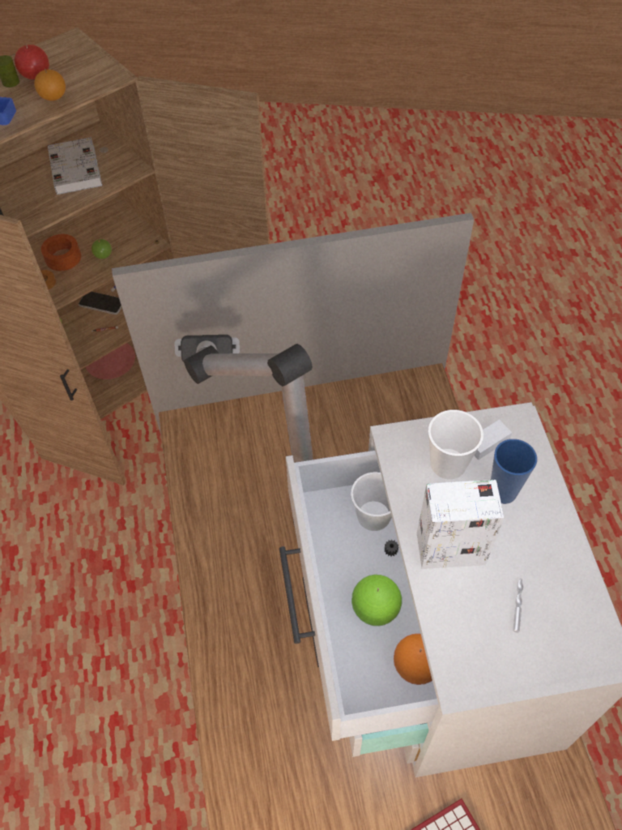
Guess how far the spot at pixel (432, 49) is from the lens. (Unit: cm) Round it. Answer in JSON.

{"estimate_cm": 365}

Which has more distance from the camera: the box located at (458, 524) or the cup located at (454, 440)? Answer in JSON.

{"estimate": "cup"}

Judging from the image, how far is the cup located at (454, 440) from the box located at (458, 524), in cm? Round it. Answer in JSON.

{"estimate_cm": 25}

Is the spot at pixel (312, 398) farther from the camera than the spot at pixel (184, 342), or is it the other way around? Answer in JSON.

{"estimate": "spot at pixel (312, 398)"}

What depth does the camera see the spot at pixel (372, 695) at, in cm? Round it. Answer in JSON.

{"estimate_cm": 132}

Where along the depth axis is the spot at pixel (362, 738), counting from the camera, in cm? Round it. Answer in JSON.

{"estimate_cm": 133}

